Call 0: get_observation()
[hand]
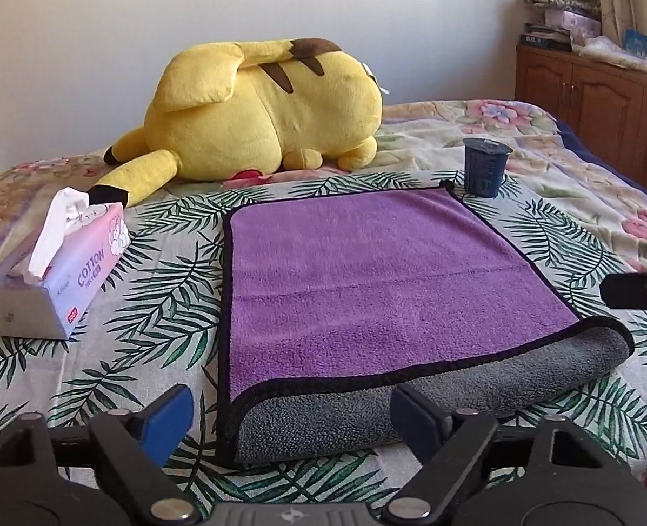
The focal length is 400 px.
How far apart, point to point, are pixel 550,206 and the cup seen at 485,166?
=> 11.1 cm
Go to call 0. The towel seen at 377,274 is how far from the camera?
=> 33.0 cm
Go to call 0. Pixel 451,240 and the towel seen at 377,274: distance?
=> 10.3 cm
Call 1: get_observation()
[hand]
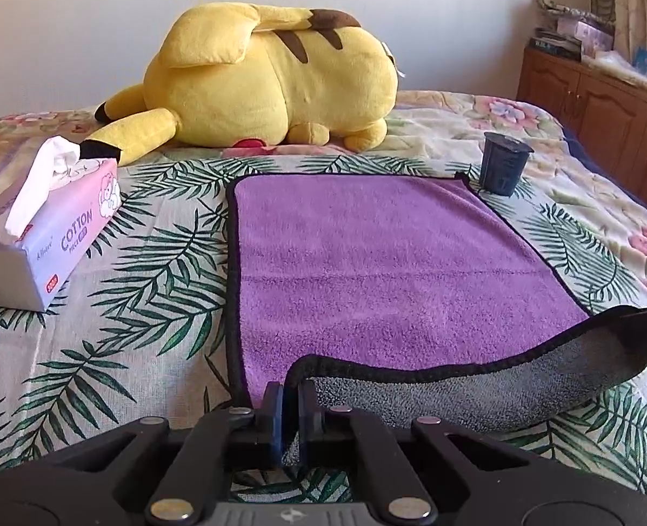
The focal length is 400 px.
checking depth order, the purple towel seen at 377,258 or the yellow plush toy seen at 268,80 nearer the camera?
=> The purple towel
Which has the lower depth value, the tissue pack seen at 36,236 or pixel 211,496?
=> Pixel 211,496
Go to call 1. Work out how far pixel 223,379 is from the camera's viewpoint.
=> 20.2 cm
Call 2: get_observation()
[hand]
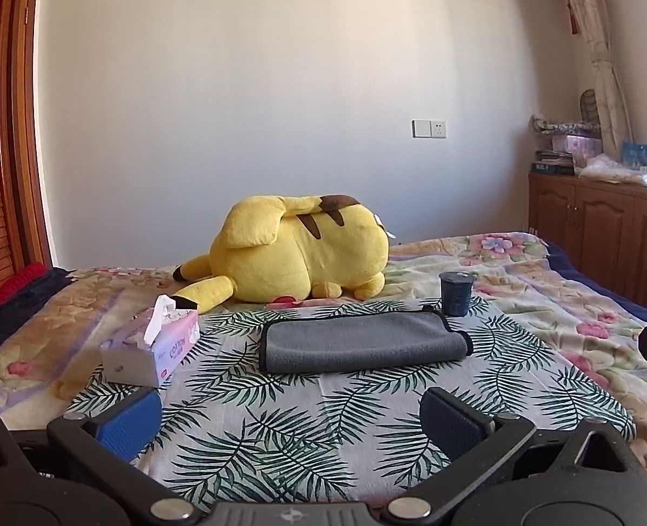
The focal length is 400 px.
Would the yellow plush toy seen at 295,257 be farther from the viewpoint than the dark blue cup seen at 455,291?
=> Yep
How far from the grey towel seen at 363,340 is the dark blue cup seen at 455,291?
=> 20.0 cm
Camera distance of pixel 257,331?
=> 63.1 cm
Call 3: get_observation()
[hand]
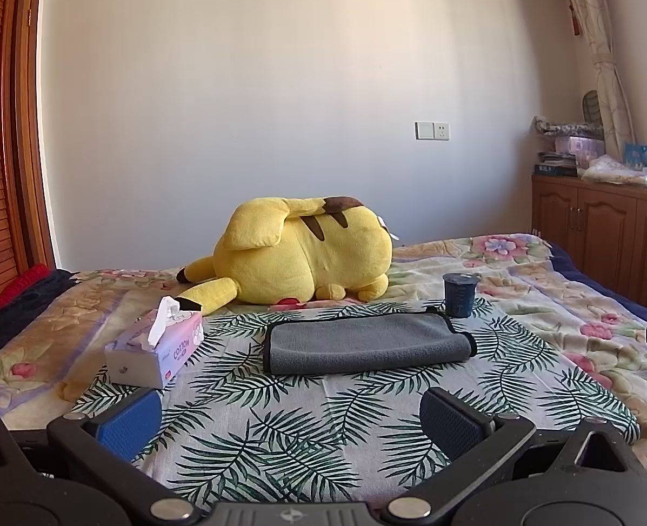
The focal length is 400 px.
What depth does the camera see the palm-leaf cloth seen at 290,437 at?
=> 37.3 cm
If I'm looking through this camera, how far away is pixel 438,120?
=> 177.2 cm
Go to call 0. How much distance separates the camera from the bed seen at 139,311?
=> 29.9 cm
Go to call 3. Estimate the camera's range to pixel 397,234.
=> 188.0 cm
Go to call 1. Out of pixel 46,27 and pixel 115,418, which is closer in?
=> Pixel 115,418
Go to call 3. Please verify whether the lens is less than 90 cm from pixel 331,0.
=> Nope
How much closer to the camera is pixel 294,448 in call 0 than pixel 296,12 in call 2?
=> 139.5 cm
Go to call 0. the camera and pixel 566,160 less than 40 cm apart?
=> Nope
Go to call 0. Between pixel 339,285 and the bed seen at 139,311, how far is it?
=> 16.4 cm
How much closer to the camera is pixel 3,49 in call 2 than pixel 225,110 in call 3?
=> 102.2 cm
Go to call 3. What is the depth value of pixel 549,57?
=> 172.6 cm
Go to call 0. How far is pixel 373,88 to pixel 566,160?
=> 45.1 cm
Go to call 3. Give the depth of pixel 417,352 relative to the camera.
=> 51.0 cm
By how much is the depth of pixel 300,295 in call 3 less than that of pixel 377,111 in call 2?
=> 92.7 cm
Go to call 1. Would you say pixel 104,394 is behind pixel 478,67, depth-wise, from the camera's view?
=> Nope
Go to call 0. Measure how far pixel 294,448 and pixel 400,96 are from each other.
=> 166.1 cm
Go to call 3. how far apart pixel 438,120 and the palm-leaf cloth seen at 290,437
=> 173.7 cm
